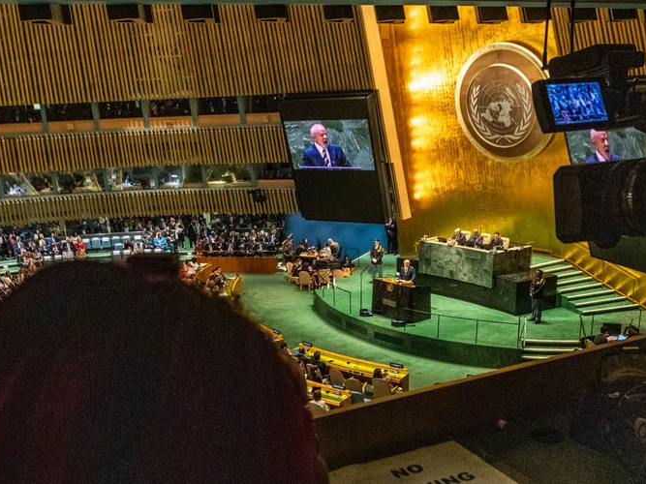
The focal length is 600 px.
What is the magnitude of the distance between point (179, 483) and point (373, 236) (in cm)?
1928

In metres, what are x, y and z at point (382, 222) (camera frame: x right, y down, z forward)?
(1.46, -0.49, 14.68)

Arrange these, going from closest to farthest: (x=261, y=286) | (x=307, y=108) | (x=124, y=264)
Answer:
1. (x=124, y=264)
2. (x=307, y=108)
3. (x=261, y=286)

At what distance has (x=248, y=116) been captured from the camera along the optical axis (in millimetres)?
17259

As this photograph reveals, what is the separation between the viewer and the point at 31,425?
49 cm

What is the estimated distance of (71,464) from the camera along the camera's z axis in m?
0.47

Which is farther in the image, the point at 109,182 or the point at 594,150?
the point at 109,182

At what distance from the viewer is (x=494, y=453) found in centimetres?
187

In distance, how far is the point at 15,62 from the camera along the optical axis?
1546cm

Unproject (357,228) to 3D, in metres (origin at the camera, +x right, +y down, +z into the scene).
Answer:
(1.16, -0.43, 19.77)

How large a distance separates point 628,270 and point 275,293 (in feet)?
30.2

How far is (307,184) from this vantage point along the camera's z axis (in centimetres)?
1544

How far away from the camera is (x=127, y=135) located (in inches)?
675

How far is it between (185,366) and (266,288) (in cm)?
1737

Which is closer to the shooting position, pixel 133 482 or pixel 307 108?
pixel 133 482

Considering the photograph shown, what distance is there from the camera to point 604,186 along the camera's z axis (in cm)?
235

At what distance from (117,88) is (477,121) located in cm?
946

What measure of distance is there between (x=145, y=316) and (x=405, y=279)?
1320 centimetres

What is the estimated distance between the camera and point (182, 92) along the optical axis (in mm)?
16015

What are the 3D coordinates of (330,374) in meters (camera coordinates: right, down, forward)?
(0.13, 2.17, 9.76)

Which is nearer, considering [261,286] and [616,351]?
[616,351]

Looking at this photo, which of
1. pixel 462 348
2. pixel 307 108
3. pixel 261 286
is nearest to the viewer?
pixel 462 348

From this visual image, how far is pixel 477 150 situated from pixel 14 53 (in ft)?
40.0
